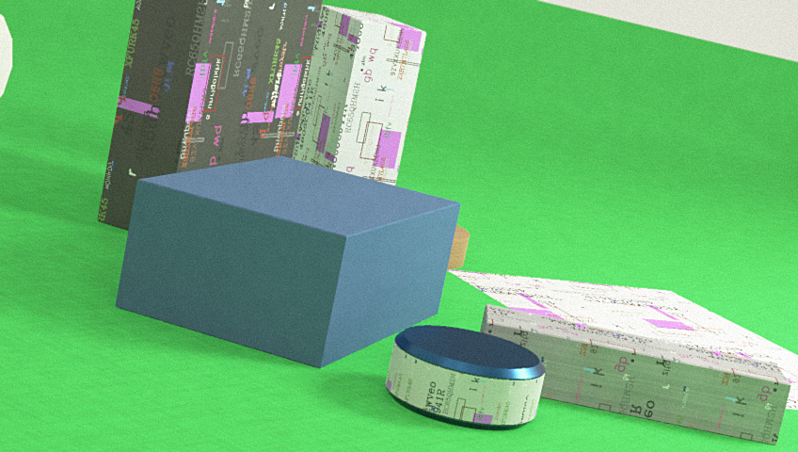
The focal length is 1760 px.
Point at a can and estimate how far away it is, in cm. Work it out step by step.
Position in the image: (465, 378)
Opposite edges: (389, 361), (539, 394)
Span in the image = sqrt((539 - 389)^2 + (394 - 361)^2) = 154 px
Real span: about 8.3 cm
Depth = focal length * real span / span in the image = 1760 * 8.3 / 154 = 94.9 cm
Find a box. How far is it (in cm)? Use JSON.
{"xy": [359, 93], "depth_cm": 140.5}
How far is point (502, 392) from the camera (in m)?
0.935
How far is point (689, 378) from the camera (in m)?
1.023
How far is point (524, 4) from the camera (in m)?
5.939
